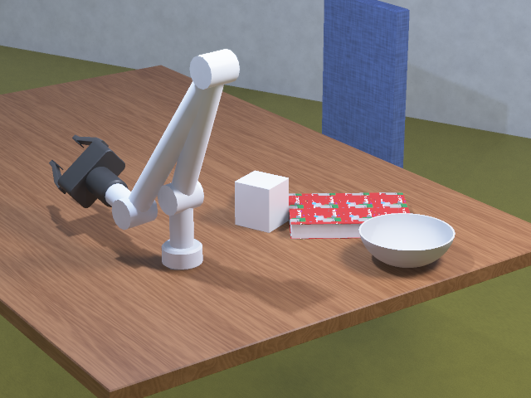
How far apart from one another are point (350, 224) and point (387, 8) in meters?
1.340

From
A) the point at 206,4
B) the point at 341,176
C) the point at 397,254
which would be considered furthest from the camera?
the point at 206,4

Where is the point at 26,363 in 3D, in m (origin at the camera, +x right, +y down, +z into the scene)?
(-0.577, 0.397, 3.168)

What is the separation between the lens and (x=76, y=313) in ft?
6.773

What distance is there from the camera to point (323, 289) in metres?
2.146

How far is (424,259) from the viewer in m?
2.182

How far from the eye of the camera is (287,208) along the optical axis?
7.890 ft

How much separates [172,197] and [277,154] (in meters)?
0.622

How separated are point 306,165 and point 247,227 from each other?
0.351 meters

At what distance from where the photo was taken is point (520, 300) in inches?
137.45

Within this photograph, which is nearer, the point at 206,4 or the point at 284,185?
the point at 284,185

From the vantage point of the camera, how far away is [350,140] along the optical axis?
12.458ft

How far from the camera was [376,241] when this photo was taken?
228.6cm

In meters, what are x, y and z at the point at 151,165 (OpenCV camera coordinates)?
(-0.187, -0.055, 2.152)

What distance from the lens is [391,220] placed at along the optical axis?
2312mm

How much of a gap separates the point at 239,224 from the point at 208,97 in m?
0.399

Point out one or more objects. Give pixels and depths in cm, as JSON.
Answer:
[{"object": "bowl", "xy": [406, 237], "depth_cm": 230.7}, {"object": "book", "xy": [338, 213], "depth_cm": 237.6}]

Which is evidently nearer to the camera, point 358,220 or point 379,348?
point 358,220
